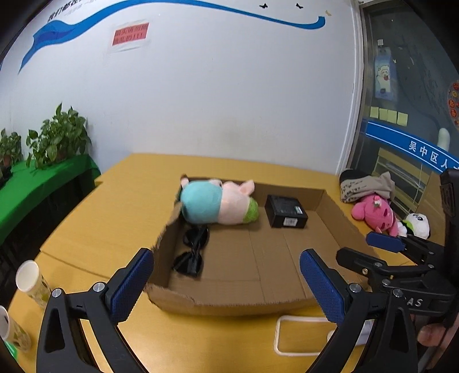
How wide must the gripper open to fit around the plush pig seen at [209, 201]? I need it in m. Round it. Return JSON. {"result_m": 0.10}
how big is the plush pig seen at [209, 201] lengthwise
I need it in m. Round it. Return JSON. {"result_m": 0.18}
I'm trying to tell which is farther from the camera, the plush pig seen at [209, 201] or the cardboard box seen at [251, 273]. Return JSON. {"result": "plush pig"}
Estimate depth: the pink plush seen at [372, 209]. I need it in m. Round it. Return JSON. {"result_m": 0.50}
